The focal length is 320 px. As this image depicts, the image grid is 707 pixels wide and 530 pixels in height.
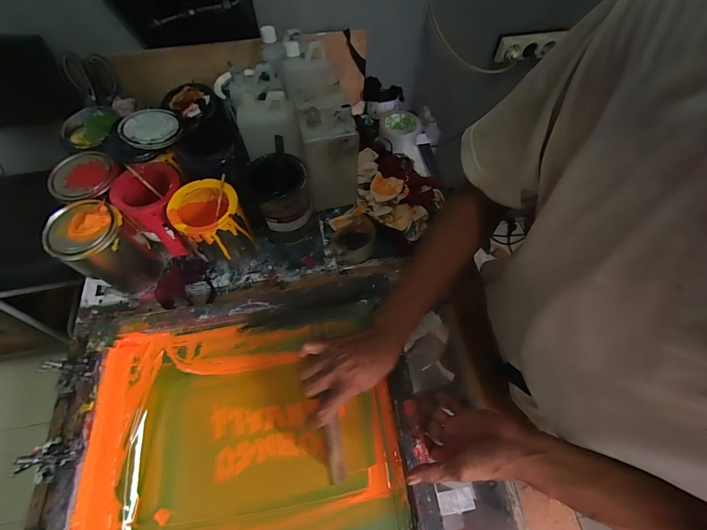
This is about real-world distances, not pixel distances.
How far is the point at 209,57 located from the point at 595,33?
0.673 m

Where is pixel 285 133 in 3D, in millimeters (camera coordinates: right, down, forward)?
(-118, -228, 557)

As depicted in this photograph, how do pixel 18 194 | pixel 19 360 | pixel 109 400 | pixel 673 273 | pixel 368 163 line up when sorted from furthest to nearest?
pixel 19 360 > pixel 18 194 > pixel 368 163 > pixel 109 400 > pixel 673 273

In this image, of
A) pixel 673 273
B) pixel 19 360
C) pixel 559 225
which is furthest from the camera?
pixel 19 360

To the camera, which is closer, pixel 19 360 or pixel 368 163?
pixel 368 163

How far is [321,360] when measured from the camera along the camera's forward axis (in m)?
0.407

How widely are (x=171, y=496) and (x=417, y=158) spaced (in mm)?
759

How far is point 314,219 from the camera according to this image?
2.229ft

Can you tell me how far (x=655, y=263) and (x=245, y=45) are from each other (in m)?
0.731

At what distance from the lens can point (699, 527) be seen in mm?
283

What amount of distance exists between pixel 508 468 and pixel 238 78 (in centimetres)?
68.9

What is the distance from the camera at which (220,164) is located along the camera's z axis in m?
0.566

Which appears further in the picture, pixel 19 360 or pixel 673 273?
pixel 19 360

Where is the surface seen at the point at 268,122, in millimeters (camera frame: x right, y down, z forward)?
(-141, -237, 535)

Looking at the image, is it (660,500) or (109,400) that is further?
(109,400)

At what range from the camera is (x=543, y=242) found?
325mm

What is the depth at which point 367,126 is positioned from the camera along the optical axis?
2.578 ft

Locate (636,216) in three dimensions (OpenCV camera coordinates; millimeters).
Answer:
(187, -32, 213)

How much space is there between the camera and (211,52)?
63.4 cm

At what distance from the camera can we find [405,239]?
2.130ft

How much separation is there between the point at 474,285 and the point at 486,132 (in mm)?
341

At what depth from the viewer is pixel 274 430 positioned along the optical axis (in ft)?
1.547

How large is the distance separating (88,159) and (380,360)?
0.589 meters
